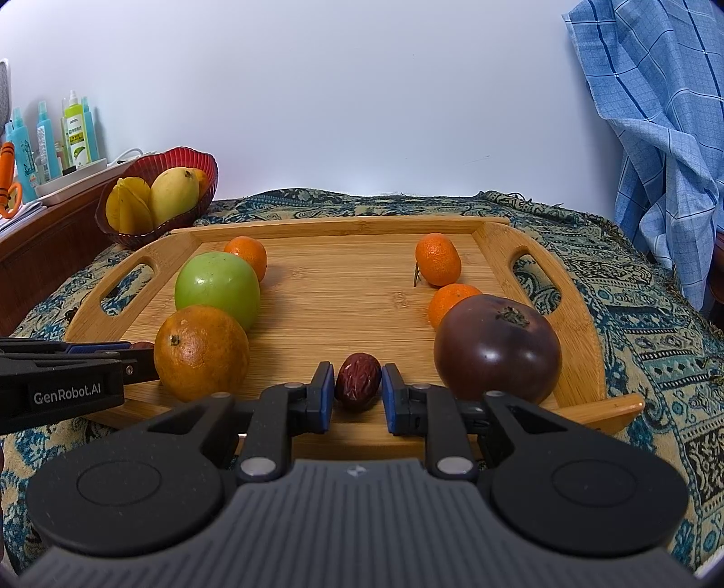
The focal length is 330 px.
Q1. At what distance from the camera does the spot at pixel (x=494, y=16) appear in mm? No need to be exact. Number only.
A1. 427

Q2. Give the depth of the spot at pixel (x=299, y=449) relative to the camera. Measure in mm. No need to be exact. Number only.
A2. 135

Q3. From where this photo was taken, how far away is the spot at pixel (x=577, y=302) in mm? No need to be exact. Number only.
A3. 181

